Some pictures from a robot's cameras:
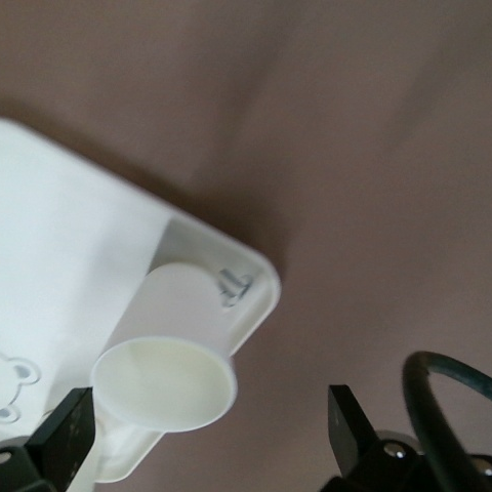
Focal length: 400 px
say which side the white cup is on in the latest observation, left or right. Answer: left
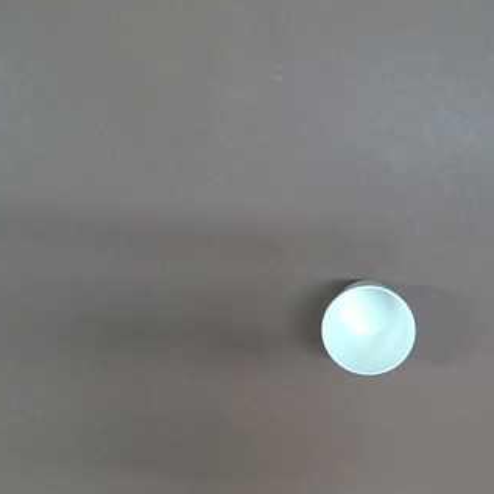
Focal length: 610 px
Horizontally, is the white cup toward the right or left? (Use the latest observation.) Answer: right
